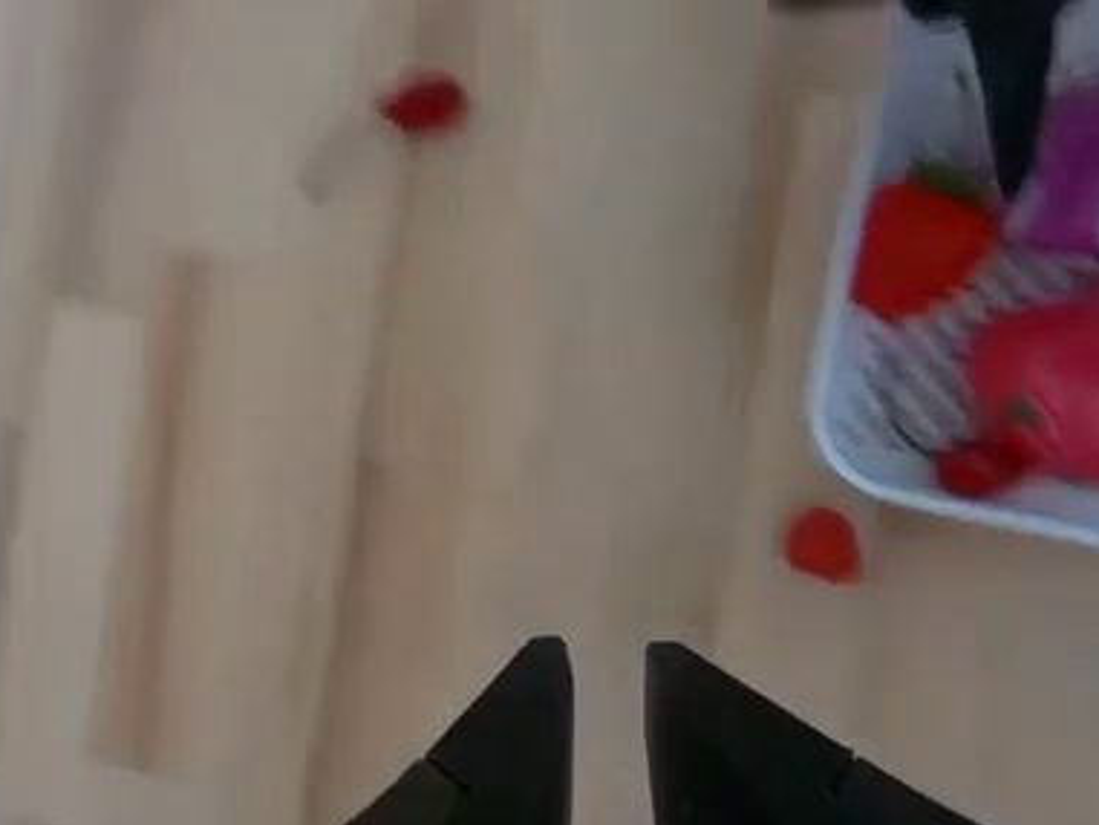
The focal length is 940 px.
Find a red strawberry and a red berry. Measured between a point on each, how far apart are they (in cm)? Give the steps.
Red strawberry: pixel (1080, 385), depth ≈ 26.4 cm
Red berry: pixel (428, 102), depth ≈ 33.8 cm
Gap across the image ≈ 22.4 cm
Depth gap = 33.8 − 26.4 = 7.4 cm
Straight-line distance = √(gap across the image² + depth gap²) = √(22.4² + 7.4²) = 23.6 cm
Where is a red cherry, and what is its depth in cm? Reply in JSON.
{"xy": [985, 465], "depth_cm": 29.2}
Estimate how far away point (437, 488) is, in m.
0.343
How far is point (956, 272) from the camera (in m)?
0.290
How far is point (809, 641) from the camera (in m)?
0.323
